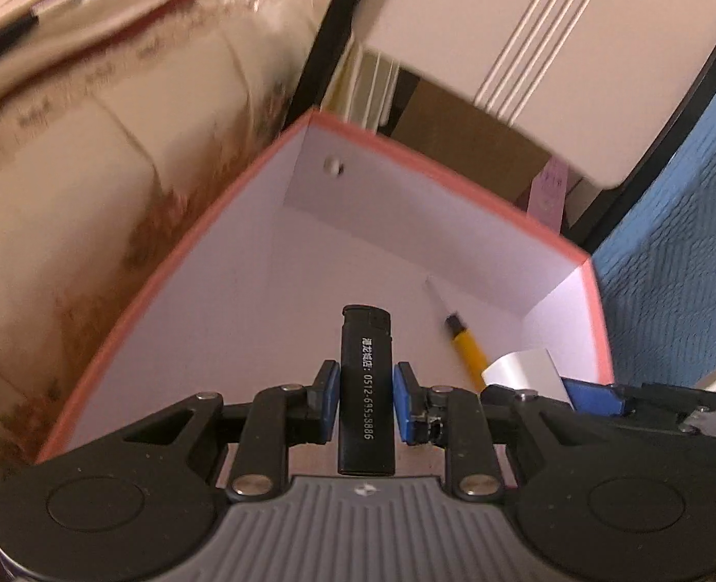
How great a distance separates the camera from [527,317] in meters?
0.450

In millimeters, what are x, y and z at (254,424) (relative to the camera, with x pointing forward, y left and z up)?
(82, 24, -30)

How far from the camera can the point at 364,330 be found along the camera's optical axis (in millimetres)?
151

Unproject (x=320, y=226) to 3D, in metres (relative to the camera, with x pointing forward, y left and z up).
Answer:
(0.430, 0.042, 0.073)

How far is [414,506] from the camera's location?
0.056m

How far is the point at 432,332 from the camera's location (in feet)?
1.312

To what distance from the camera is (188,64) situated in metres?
0.259

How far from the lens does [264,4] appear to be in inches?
13.65

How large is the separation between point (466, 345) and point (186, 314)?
0.279m

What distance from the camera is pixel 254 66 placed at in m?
0.323

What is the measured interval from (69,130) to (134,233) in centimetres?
9.1

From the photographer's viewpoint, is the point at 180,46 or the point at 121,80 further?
the point at 180,46

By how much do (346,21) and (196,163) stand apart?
205 millimetres

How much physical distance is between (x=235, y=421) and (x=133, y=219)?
20.8cm

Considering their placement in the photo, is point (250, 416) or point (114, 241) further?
point (114, 241)

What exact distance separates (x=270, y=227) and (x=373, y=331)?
0.283 metres

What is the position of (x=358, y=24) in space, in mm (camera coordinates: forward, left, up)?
(316, 1, 264)

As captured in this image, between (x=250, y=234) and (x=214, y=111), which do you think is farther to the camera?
(x=250, y=234)

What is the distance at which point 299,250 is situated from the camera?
401 mm

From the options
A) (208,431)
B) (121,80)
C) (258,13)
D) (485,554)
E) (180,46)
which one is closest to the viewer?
(485,554)

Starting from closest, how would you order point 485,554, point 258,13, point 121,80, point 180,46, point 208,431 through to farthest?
1. point 485,554
2. point 208,431
3. point 121,80
4. point 180,46
5. point 258,13

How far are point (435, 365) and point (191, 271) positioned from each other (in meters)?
0.248

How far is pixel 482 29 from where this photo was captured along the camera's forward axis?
0.931 ft
